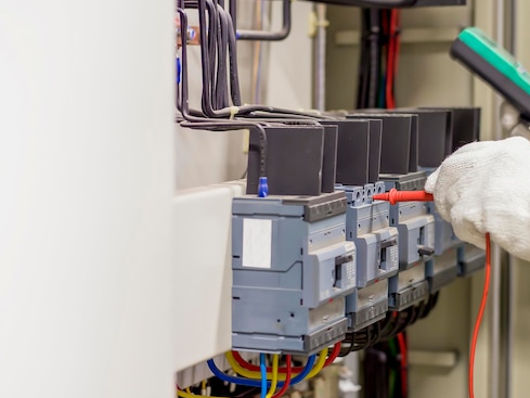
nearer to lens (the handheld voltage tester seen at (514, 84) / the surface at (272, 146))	the surface at (272, 146)
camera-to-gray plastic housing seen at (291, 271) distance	1.5 meters
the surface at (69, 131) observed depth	1.3 meters
